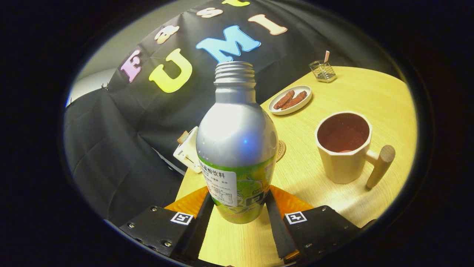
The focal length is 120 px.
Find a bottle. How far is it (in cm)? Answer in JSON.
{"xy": [236, 137], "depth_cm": 7.0}
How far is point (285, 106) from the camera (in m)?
0.457
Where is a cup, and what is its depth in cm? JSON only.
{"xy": [334, 142], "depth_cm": 16.7}
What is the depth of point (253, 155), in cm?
7.3
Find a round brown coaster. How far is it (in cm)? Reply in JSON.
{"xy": [282, 147], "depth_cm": 32.5}
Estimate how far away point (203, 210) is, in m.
0.084
